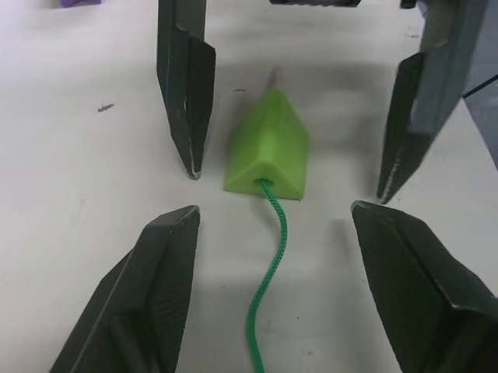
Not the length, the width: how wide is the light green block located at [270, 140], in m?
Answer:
Around 0.031 metres
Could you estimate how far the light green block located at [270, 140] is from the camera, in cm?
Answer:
Around 10.5 centimetres
